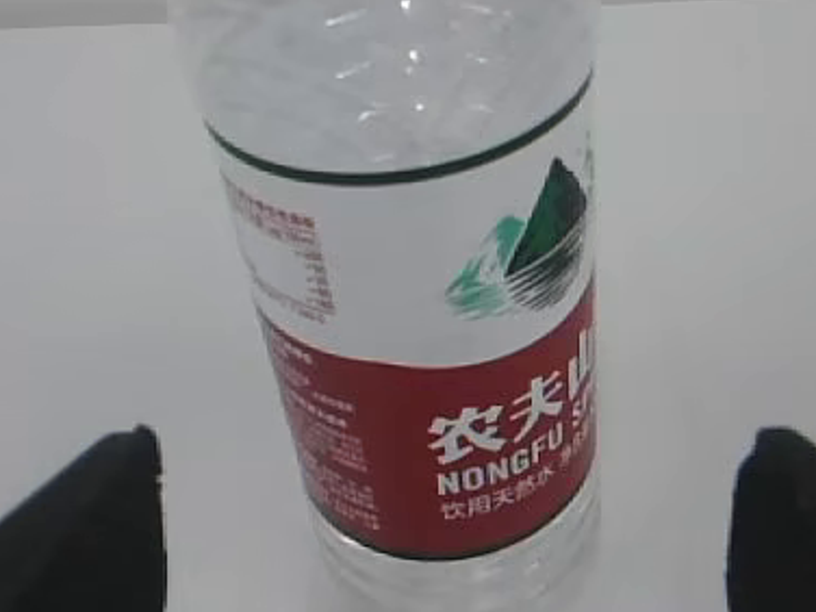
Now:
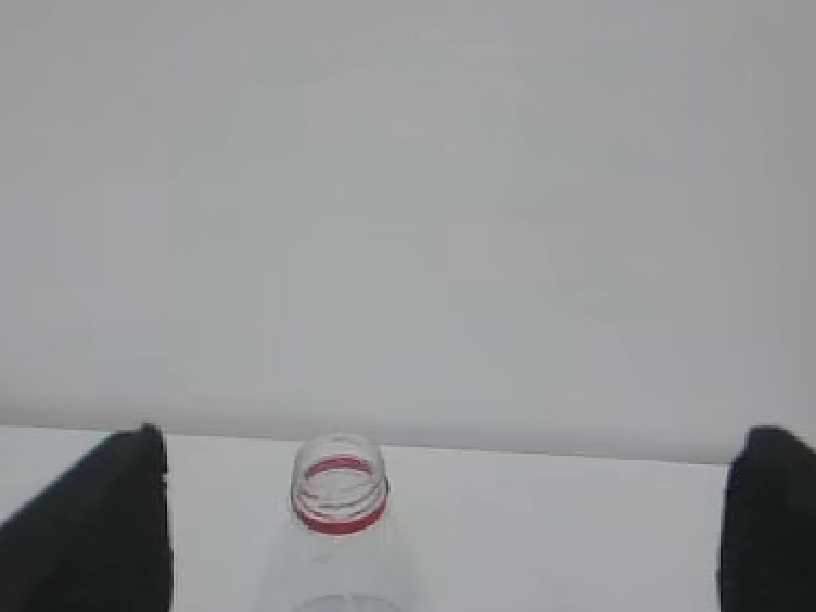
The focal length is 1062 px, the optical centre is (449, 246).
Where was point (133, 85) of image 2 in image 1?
out of view
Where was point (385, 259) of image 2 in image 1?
out of view
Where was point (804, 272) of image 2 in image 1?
out of view
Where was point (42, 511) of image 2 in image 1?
on the gripper
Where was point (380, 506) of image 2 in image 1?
out of view
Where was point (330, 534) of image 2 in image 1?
out of view
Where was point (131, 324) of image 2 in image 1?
out of view
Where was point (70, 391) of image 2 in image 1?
out of view
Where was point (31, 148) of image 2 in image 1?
out of view
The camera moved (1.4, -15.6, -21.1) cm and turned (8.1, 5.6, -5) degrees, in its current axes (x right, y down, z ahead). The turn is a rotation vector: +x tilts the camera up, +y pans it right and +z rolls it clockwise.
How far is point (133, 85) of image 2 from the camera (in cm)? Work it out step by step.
Same point in image 1: out of view, so can't triangulate
Depth ≈ 55.1 cm
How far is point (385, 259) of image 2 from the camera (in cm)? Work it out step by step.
Same point in image 1: out of view, so can't triangulate
Depth ≈ 60.2 cm
